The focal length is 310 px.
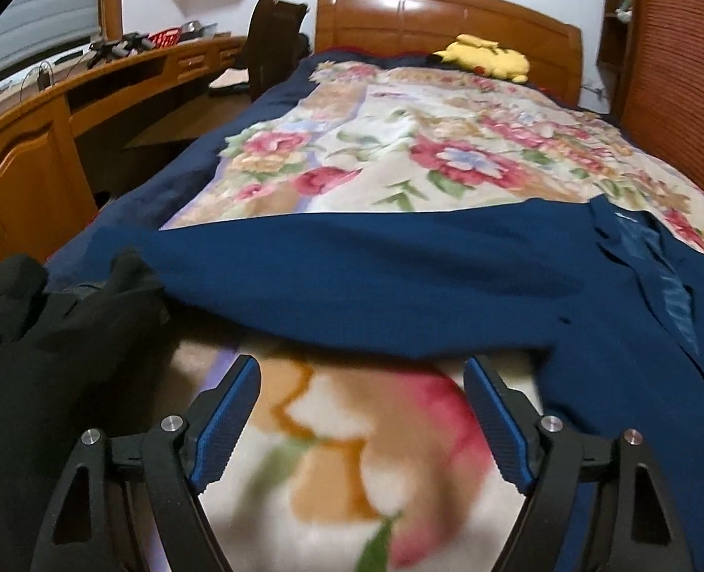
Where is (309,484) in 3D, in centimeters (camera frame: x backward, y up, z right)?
(-13.3, -9.8, -2.2)

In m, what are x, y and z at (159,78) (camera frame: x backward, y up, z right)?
(-0.796, 0.752, -0.714)

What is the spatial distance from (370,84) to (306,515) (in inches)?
43.79

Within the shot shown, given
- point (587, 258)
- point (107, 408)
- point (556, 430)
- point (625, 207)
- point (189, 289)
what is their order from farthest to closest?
point (625, 207) > point (587, 258) > point (189, 289) > point (107, 408) > point (556, 430)

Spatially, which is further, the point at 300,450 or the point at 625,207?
the point at 625,207

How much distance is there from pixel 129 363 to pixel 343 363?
11.9cm

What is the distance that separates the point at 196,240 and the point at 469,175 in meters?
0.335

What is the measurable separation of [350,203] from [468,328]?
7.33 inches

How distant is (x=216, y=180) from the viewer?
0.361m

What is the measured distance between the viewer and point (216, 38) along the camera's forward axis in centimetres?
104.3

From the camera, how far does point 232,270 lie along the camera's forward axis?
207 mm

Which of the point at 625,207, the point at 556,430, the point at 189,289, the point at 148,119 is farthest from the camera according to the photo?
the point at 148,119

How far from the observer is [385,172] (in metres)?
0.361

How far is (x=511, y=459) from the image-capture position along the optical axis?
6.2 cm

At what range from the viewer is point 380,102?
694 mm

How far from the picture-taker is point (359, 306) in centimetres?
19.2

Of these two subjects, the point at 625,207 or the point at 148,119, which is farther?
the point at 148,119

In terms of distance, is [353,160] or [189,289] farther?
[353,160]

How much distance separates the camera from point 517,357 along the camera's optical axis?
0.184 m

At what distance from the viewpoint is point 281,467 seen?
0.138m

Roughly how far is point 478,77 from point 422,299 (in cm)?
132.1

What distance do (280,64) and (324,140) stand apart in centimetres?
74.6

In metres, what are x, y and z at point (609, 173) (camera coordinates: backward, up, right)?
(-0.484, 0.247, 0.568)
